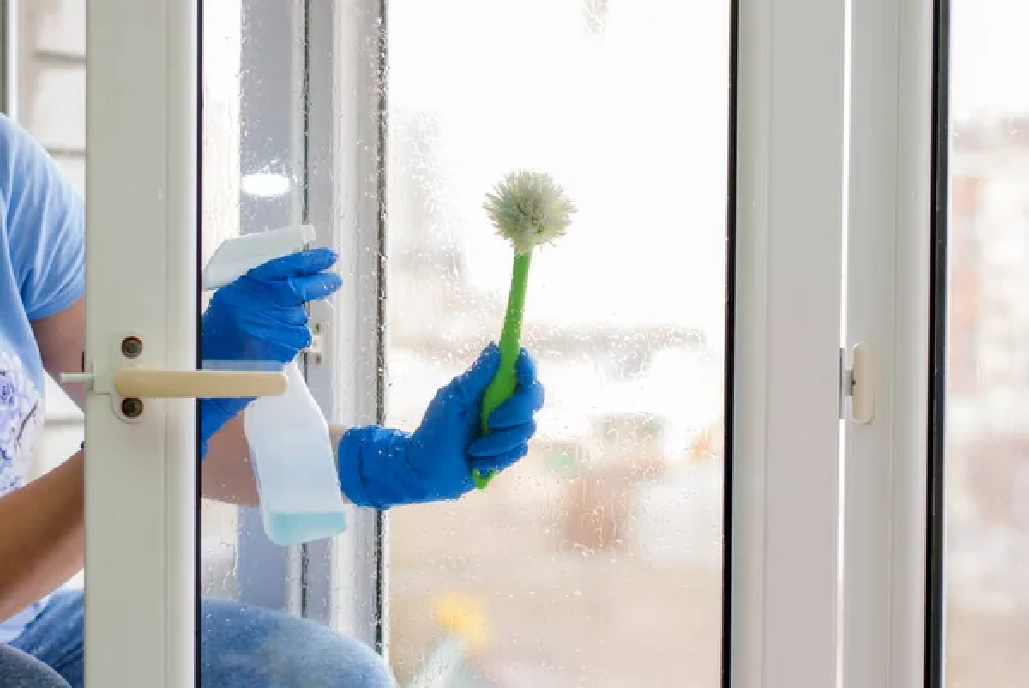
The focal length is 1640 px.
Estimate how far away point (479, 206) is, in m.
1.278
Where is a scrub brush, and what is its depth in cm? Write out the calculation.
Location: (527, 230)
Edges: (482, 488), (537, 172)
Span in the image = √((537 - 482)² + (488 - 172)²) = 321 px
Actual span ≈ 24.3 cm
Distance from the camera = focal length × actual span / span in the image = 1640 × 24.3 / 321 = 124.1 cm
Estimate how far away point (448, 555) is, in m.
1.288
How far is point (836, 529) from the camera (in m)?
1.316
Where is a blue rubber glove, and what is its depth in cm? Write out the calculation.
Location: (443, 441)
Edges: (343, 493), (542, 388)
Span in the image = √((542 - 343)² + (493 - 388)²) = 225 px
Actual span ≈ 17.1 cm
Distance from the camera = focal length × actual span / span in the image = 1640 × 17.1 / 225 = 124.6 cm
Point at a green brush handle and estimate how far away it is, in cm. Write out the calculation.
Location: (506, 354)
Edges: (479, 488), (529, 253)
Span in the image = √((529 - 479)² + (488 - 253)²) = 240 px
Actual span ≈ 18.2 cm
Distance from the camera = focal length × actual span / span in the image = 1640 × 18.2 / 240 = 124.4 cm
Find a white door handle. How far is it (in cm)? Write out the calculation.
Location: (187, 383)
Edges: (60, 380), (287, 385)
Span in the image = √((287 - 60)² + (385 - 380)²) = 227 px
Actual span ≈ 15.4 cm
Distance from the camera = focal length × actual span / span in the image = 1640 × 15.4 / 227 = 111.3 cm
